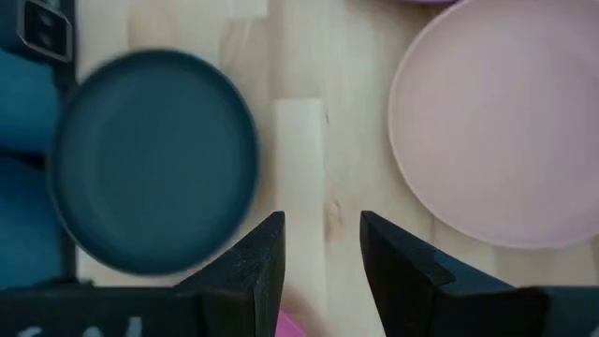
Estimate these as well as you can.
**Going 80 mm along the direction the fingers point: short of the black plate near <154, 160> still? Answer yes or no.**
yes

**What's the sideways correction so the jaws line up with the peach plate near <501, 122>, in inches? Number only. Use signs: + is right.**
+6.2

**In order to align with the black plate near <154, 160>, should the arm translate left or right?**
left

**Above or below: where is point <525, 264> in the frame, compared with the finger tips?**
below

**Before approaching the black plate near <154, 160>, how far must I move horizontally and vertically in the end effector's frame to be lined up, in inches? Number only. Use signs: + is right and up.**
[-5.6, -1.3]

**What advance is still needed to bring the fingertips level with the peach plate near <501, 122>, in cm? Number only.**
15.1

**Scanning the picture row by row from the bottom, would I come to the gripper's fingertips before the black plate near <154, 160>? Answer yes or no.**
yes

